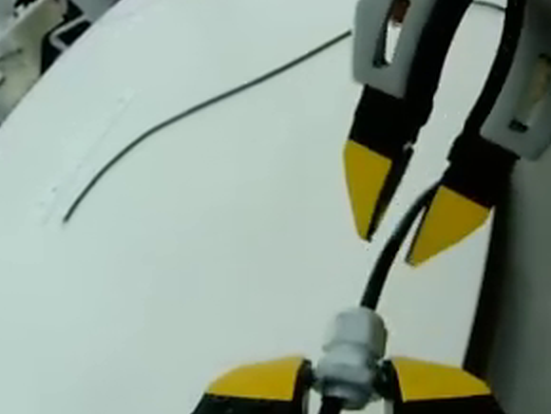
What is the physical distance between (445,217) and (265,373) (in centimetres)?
8.1

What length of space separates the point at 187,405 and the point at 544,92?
1.052ft

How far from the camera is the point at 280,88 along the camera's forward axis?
1.596 ft

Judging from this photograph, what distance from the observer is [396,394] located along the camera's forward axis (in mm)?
89

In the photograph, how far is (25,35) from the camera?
2.816 meters

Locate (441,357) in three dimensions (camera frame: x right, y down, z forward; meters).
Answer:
(0.109, 0.106, 0.244)

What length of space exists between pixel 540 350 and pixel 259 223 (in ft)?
0.856

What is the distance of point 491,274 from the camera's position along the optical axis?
0.268m

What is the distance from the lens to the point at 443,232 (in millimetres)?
136

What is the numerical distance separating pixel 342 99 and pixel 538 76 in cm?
35.0

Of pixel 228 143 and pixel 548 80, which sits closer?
pixel 548 80

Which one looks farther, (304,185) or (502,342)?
(304,185)

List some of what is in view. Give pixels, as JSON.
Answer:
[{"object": "pale cable gland", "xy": [348, 350]}]

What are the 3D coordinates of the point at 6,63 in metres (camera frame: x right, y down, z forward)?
(-3.739, -1.794, 4.313)

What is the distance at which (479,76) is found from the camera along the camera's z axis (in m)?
0.374

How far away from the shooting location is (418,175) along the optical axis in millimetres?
336

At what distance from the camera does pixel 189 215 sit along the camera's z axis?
1.368 feet

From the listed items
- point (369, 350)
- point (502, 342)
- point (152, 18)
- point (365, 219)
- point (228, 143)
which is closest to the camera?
point (369, 350)
